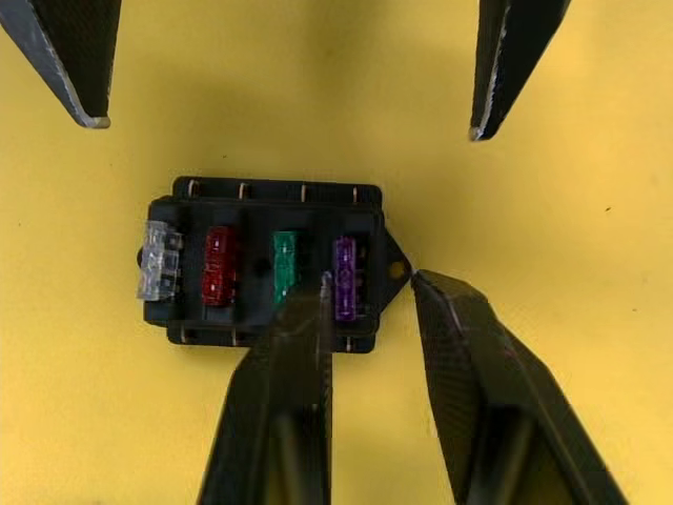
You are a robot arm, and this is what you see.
**Question:** Tell me which of the black fuse box seen at (268, 264) and the point at (292, 301) sits nearer to the lens.
**Answer:** The point at (292, 301).

**Question:** How far away does the point at (125, 346) sit from the point where this was shot (mm)?
**Answer:** Roughly 128 millimeters.

**Question:** The point at (249, 188) to the black fuse box seen at (268, 264), how far (mm)?
**Answer:** Roughly 24 millimeters.

